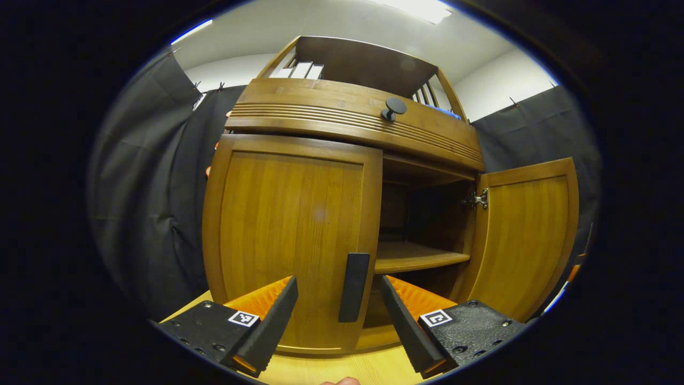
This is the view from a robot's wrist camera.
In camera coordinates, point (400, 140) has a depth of 26 centimeters.
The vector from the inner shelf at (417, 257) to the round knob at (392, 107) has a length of 34 centimeters.
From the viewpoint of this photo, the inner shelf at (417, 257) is 33 centimeters away.
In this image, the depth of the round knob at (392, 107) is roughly 23 centimeters.
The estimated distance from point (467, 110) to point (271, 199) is 192 centimeters.
